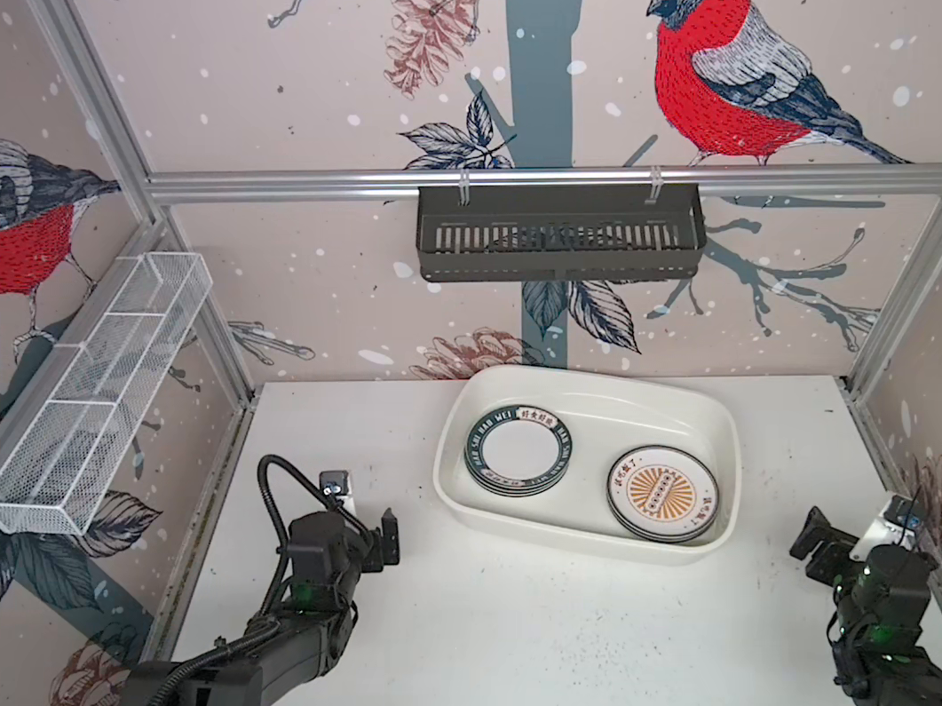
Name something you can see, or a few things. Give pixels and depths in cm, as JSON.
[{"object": "green rim plate", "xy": [519, 449], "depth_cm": 110.6}]
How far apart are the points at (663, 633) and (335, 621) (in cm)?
47.0
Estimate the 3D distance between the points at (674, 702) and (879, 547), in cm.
34.5
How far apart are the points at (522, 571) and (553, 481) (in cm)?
15.7
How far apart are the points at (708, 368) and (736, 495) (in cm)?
37.1
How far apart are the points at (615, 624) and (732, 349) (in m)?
0.593
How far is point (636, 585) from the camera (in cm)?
96.5
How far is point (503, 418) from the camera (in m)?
1.146
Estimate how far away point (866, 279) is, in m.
1.094
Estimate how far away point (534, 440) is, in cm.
111.9
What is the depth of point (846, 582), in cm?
75.1
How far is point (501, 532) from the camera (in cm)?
94.4
